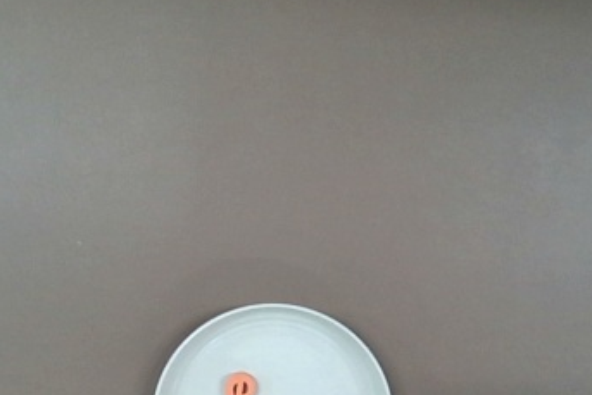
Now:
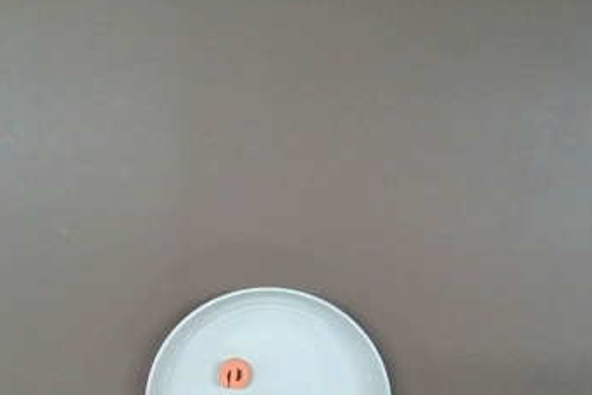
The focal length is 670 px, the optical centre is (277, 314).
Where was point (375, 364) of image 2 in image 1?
[378, 382]
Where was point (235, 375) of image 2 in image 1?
[241, 388]
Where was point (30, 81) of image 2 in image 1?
[50, 96]
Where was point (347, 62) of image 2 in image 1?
[359, 89]
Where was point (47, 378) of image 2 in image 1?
[55, 386]
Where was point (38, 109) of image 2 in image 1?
[58, 123]
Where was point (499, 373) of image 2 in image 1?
[498, 393]
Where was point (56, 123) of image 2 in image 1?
[74, 137]
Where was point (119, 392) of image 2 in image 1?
out of view
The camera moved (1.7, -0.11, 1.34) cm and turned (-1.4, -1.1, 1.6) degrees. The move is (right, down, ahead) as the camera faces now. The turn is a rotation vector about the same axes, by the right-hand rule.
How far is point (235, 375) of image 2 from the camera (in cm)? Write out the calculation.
In image 1: (241, 388)
Lens distortion: small
Without the rotation = (241, 388) rotated by (1.4, 1.1, -1.6) degrees = (256, 372)
Disparity in x = 256 - 235 = 21 px
Pixels from centre = 256 - 277 = -21 px
Depth = (focal length · move right - pixels from centre · move ahead) / disparity = (670 · 1.7 - (-21) · 1.34) / 21 = (1139 - (-28.14)) / 21 = 1167.14 / 21 = 55.6 cm
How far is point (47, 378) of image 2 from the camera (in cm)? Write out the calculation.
In image 1: (55, 386)
Lens distortion: small
Without the rotation = (55, 386) rotated by (1.4, 1.1, -1.6) degrees = (72, 375)
Disparity in x = 72 - 47 = 25 px
Pixels from centre = 72 - 277 = -205 px
Depth = (focal length · move right - pixels from centre · move ahead) / disparity = (670 · 1.7 - (-205) · 1.34) / 25 = (1139 - (-274.7)) / 25 = 1413.7 / 25 = 56.5 cm
